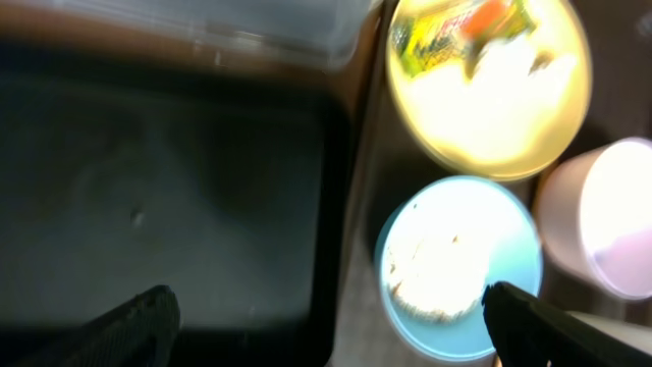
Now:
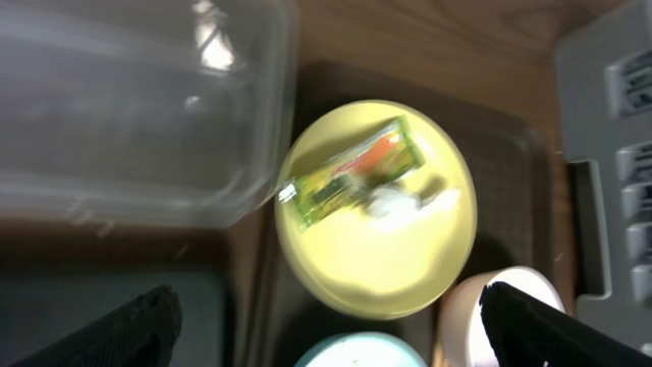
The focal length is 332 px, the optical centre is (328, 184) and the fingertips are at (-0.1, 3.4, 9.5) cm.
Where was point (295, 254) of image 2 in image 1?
[402, 105]
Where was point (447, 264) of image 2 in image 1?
[553, 140]
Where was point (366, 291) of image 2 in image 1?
[466, 153]
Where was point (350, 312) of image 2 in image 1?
[452, 165]
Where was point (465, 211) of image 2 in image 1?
[578, 86]
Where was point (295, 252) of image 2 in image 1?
[402, 104]
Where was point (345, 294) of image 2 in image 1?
[447, 151]
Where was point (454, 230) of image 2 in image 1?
[564, 106]
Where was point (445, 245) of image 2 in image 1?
[553, 121]
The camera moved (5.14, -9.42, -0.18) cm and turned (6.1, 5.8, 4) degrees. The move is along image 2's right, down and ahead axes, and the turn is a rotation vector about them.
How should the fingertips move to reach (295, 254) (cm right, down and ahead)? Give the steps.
Match in image 1: (402, 105)
Lens distortion: small
With the camera's turn undone = (402, 105) rotated by (-6.1, -5.8, -4) degrees = (362, 139)
Shift in y = 139 − 254 = -115 px
Pixels from centre = 139 − 184 = -45 px
Depth = (focal length × move down − pixels from centre × move ahead) ÷ shift = (332 × (-9.42) − (-45) × (-0.18)) ÷ (-115) = (-3127.44 − 8.1) ÷ (-115) = -3135.54 ÷ (-115) = 27.3 cm
Right of the camera = (x − centre x) × depth ÷ focal length = (295 − 328) × 27.3 ÷ 332 = -2.7 cm
Down from the camera = (y − centre y) × depth ÷ focal length = (254 − 184) × 27.3 ÷ 332 = 5.8 cm
From the fingertips = (right, down, depth) − fingertips = (-2.7, 5.8, 27.3) − (-0.1, 3.4, 9.5) = (-2.6, 2.4, 17.8) cm
If I closed now, would that point be between the fingertips? no
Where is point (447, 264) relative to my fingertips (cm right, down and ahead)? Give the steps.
Match in image 1: (553, 140)
Lens distortion: small
With the camera's turn undone = (553, 140) rotated by (-6.1, -5.8, -4) degrees = (503, 164)
Shift in y = 164 − 264 = -100 px
Pixels from centre = 164 − 184 = -20 px
Depth = (focal length × move down − pixels from centre × move ahead) ÷ shift = (332 × (-9.42) − (-20) × (-0.18)) ÷ (-100) = (-3127.44 − 3.6) ÷ (-100) = -3131.04 ÷ (-100) = 31.3 cm
Right of the camera = (x − centre x) × depth ÷ focal length = (447 − 328) × 31.3 ÷ 332 = 11.2 cm
Down from the camera = (y − centre y) × depth ÷ focal length = (264 − 184) × 31.3 ÷ 332 = 7.5 cm
From the fingertips = (right, down, depth) − fingertips = (11.2, 7.5, 31.3) − (-0.1, 3.4, 9.5) = (11.3, 4.1, 21.8) cm
If I closed now, would that point be between the fingertips? no
